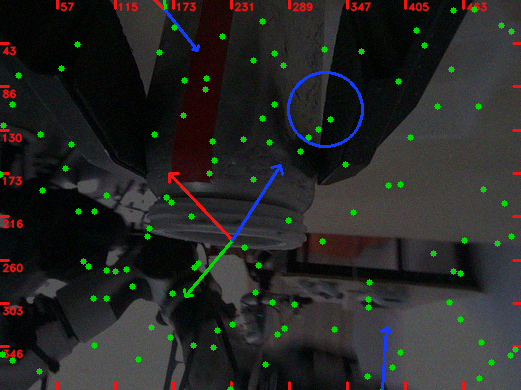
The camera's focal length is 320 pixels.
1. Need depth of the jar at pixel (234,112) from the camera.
Maybe 7.4 centimeters.
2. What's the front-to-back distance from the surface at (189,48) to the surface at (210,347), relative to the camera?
21.2 centimeters behind.
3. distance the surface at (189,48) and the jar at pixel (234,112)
That's roughly 2.4 centimeters.
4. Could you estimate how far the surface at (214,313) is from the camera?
Its depth is about 32.3 centimeters.
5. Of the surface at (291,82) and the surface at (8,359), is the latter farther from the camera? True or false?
True.
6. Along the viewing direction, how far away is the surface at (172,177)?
It's 7.8 centimeters away.
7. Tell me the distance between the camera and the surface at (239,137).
7.3 centimeters.
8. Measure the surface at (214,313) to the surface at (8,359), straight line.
I get 19.2 centimeters.
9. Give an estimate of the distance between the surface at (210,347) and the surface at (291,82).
My estimate is 27.7 centimeters.
